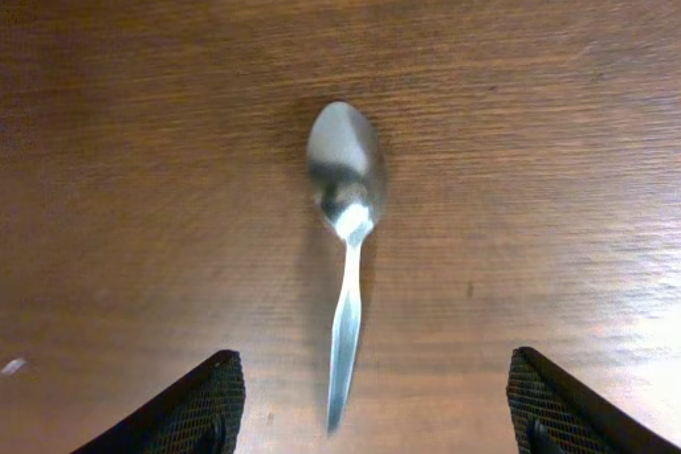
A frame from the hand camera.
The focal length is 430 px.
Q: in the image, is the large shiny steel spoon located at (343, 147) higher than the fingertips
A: Yes.
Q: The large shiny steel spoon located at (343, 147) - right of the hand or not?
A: No.
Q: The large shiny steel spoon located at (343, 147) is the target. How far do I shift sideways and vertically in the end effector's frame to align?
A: Left 0.010 m and up 0.032 m.
